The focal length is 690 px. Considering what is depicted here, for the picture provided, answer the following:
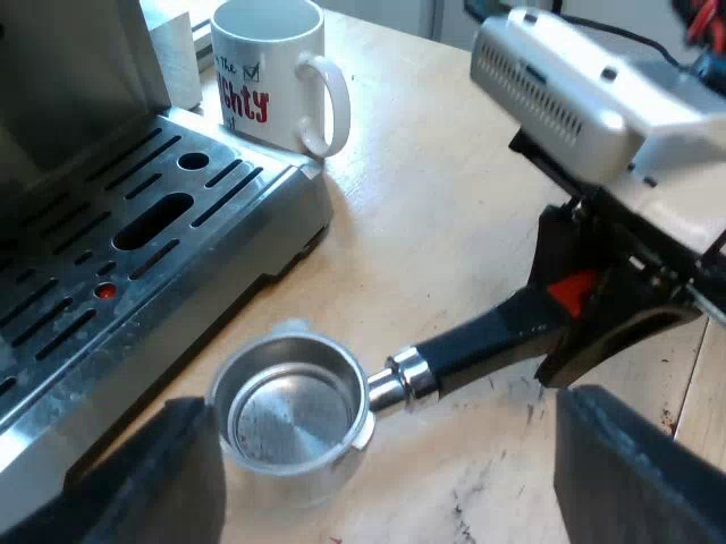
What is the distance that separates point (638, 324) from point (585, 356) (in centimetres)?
2.7

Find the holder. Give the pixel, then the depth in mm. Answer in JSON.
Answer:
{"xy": [290, 414], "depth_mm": 276}

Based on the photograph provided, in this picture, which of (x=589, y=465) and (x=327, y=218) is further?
(x=327, y=218)

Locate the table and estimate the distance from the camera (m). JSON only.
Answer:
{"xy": [455, 204], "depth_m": 0.502}

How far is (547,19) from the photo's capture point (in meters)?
0.262

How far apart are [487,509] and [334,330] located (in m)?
0.137

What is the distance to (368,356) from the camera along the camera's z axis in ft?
1.305

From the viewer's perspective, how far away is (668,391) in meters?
0.390

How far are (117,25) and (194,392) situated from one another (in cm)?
22.5

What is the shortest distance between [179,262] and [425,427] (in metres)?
0.157

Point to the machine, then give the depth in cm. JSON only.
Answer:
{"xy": [136, 227], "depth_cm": 38.6}

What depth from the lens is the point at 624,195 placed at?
27.0 centimetres

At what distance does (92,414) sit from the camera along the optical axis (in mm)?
315

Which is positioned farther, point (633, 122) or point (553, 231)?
point (553, 231)

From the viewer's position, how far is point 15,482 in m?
0.286

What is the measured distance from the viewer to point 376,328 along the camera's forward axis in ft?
1.357

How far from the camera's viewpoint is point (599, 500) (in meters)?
0.100

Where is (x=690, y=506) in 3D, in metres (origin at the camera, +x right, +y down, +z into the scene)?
(0.036, 0.024, 0.078)

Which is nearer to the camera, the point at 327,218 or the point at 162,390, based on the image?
the point at 162,390

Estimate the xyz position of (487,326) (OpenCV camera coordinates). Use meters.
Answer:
(0.049, 0.016, 0.296)
